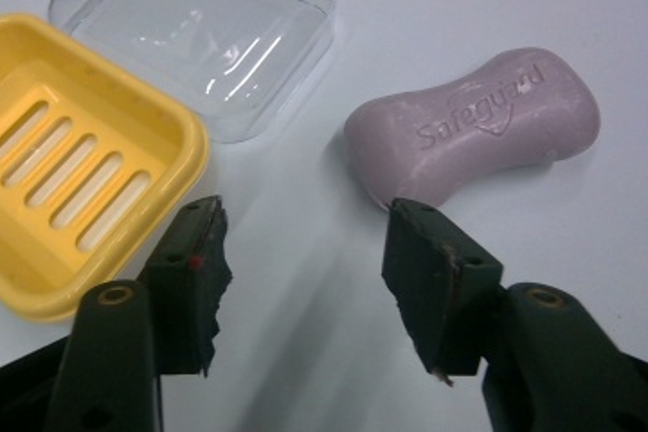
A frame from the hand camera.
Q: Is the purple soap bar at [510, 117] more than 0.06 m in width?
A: no
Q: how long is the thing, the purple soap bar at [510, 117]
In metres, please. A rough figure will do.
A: Best guess, 0.09 m.
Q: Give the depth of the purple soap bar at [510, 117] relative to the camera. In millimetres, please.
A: About 138 mm.
